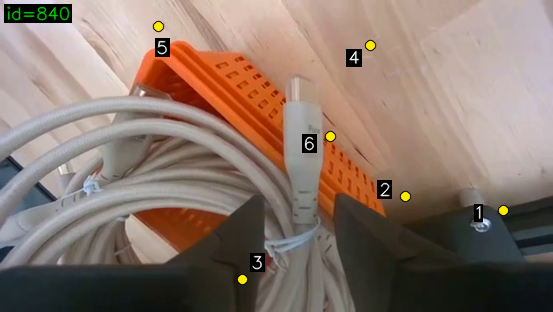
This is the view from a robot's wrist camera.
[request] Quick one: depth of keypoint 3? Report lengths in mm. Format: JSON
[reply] {"answer_mm": 62}
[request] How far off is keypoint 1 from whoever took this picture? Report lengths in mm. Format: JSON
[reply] {"answer_mm": 174}
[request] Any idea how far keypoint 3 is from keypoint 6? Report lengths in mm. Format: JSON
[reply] {"answer_mm": 142}
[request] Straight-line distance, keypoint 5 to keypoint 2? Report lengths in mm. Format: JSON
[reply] {"answer_mm": 206}
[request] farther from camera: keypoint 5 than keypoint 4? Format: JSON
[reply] {"answer": true}
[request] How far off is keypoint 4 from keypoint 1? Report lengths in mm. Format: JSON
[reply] {"answer_mm": 133}
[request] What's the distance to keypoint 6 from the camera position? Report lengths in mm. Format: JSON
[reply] {"answer_mm": 190}
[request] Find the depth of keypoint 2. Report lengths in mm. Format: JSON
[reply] {"answer_mm": 195}
